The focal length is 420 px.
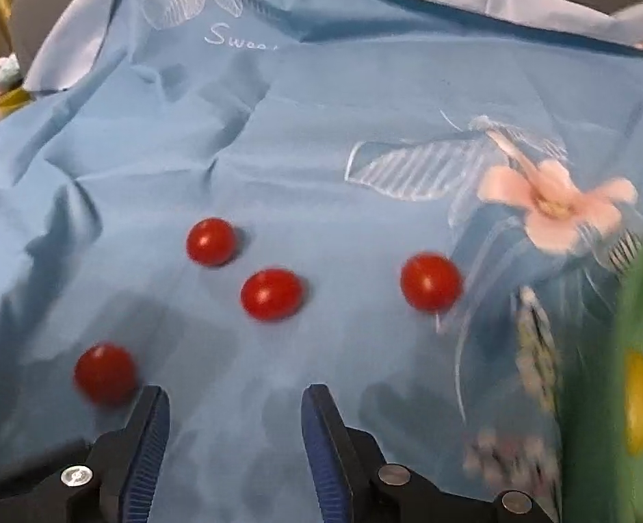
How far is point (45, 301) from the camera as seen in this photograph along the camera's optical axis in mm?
221

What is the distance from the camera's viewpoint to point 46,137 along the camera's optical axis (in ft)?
1.175

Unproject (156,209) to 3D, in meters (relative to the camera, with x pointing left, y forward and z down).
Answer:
(0.105, 0.257, -0.035)

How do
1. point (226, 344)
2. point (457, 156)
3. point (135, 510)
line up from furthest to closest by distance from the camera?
point (457, 156)
point (226, 344)
point (135, 510)

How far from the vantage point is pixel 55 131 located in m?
0.366

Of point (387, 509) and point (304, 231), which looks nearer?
point (387, 509)

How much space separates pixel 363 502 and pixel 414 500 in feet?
0.033

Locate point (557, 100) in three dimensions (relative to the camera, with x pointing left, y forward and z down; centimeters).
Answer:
(-20.6, 30.1, -13.5)

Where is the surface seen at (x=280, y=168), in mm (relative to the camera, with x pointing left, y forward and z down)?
(23, 246, -55)

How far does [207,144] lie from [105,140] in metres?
0.141

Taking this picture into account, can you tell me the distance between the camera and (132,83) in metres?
0.404

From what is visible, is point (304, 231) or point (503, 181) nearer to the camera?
point (503, 181)

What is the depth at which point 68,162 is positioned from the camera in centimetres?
31.1

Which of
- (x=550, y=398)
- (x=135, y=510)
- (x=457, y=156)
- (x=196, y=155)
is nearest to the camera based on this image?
(x=135, y=510)

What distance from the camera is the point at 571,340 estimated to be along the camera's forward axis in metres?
0.153

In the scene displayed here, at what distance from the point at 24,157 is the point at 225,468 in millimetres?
369

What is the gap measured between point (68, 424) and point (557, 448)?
8.58 inches

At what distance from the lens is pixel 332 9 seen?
40.3cm

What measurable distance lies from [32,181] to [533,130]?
1.301 feet

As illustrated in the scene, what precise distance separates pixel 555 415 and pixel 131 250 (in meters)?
0.246

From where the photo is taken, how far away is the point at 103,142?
33.3 centimetres

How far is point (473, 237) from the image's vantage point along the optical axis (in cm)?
20.5

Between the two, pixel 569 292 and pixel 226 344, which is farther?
pixel 226 344
